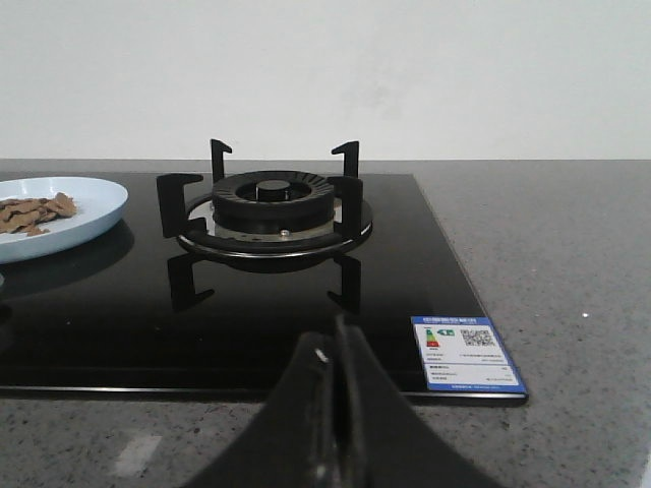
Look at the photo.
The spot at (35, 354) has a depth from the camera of 271 mm.
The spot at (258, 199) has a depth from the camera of 439 mm.
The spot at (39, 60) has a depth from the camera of 680 mm.
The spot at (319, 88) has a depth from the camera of 687 mm.
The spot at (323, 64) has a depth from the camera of 675 mm.
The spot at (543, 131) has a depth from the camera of 706 mm.
